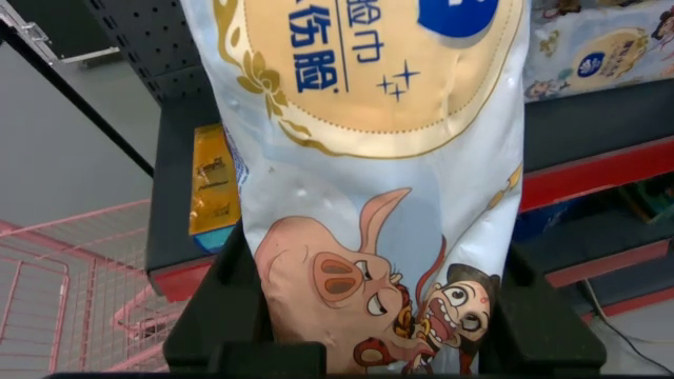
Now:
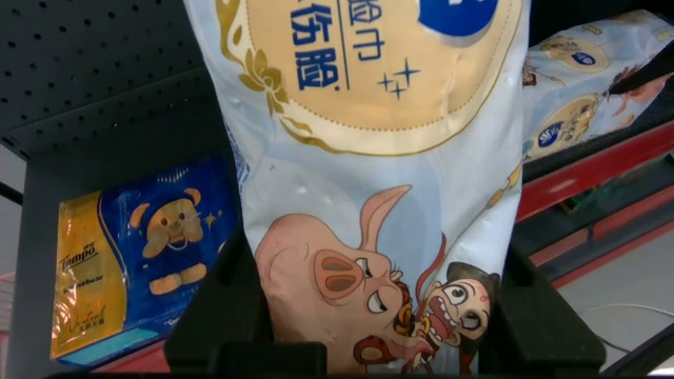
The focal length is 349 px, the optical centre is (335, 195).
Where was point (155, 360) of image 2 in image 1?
hidden
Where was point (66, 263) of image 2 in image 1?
[201, 169]
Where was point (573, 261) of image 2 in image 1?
[647, 284]
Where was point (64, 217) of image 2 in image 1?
[198, 138]
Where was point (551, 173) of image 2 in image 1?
[633, 147]
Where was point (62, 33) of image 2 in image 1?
out of view
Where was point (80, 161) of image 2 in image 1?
[202, 107]
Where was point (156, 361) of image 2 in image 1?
hidden
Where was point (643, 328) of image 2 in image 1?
out of view
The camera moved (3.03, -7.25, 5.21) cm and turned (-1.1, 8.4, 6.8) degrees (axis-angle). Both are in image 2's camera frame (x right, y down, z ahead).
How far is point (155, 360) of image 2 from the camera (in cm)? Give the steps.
Same point in image 1: hidden, so can't triangulate
Depth ≈ 30.3 cm
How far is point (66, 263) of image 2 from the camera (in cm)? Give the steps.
Same point in image 1: (201, 169)
Lens distortion: small
Corrected for the turn = (201, 169) rotated by (1.1, -8.4, -6.8) degrees = (135, 181)
Parallax in y = 181 - 263 = -82 px
Pixels from centre = 181 - 195 = -14 px
Depth = (focal length × move down - pixels from centre × move ahead) / parallax = (349 × (-7.25) - (-14) × 5.21) / (-82) = (-2530.25 - (-72.94)) / (-82) = -2457.31 / (-82) = 30.0 cm
